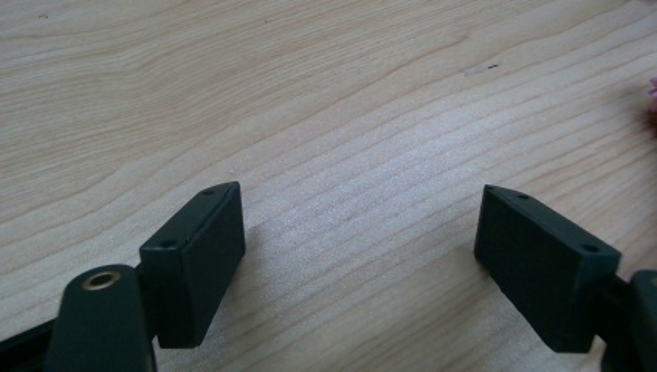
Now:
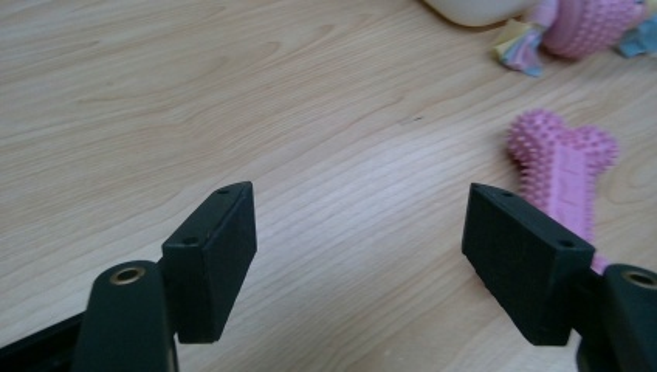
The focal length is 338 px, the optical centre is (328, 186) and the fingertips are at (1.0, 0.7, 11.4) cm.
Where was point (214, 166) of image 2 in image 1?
[173, 133]
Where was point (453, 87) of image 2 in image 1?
[545, 22]
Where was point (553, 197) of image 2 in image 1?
out of view
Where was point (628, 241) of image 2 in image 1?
out of view
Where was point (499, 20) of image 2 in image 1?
out of view
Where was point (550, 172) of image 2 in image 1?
out of view
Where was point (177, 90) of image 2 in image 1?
[135, 25]
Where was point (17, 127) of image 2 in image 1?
out of view
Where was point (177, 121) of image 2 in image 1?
[129, 67]
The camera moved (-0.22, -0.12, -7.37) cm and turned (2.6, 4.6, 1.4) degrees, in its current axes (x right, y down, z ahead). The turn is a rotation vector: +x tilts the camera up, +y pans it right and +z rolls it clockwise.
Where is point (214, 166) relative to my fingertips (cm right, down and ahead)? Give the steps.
Match in image 1: (173, 133)
Lens distortion: small
Corrected for the turn = (173, 133) rotated by (-2.6, -4.6, -1.4) degrees = (139, 151)
Parallax in x = 139 - 214 = -75 px
Pixels from centre = 139 - 328 = -189 px
Depth = (focal length · move right - pixels from centre · move ahead) / parallax = (338 · (-0.22) - (-189) · (-7.37)) / (-75) = (-74.36 - 1392.93) / (-75) = -1467.29 / (-75) = 19.6 cm
Right of the camera = (x - centre x) · depth / focal length = (214 - 328) · 19.6 / 338 = -6.6 cm
Down from the camera = (y - centre y) · depth / focal length = (166 - 186) · 19.6 / 338 = -1.2 cm
From the fingertips = (right, down, depth) - fingertips = (-6.6, -1.2, 19.6) - (1.0, 0.7, 11.4) = (-7.6, -1.9, 8.2) cm
Between the fingers? no
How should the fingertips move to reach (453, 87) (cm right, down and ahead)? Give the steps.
Match in image 1: (545, 22)
Lens distortion: small
Corrected for the turn = (545, 22) rotated by (-2.6, -4.6, -1.4) degrees = (501, 43)
Parallax in x = 501 - 453 = 48 px
Pixels from centre = 501 - 328 = 173 px
Depth = (focal length · move right - pixels from centre · move ahead) / parallax = (338 · (-0.22) - 173 · (-7.37)) / 48 = (-74.36 - (-1275.01)) / 48 = 1200.65 / 48 = 25.0 cm
Right of the camera = (x - centre x) · depth / focal length = (453 - 328) · 25.0 / 338 = 9.2 cm
Down from the camera = (y - centre y) · depth / focal length = (87 - 186) · 25.0 / 338 = -7.3 cm
From the fingertips = (right, down, depth) - fingertips = (9.2, -7.3, 25.0) - (1.0, 0.7, 11.4) = (8.2, -8.0, 13.6) cm
Between the fingers? no
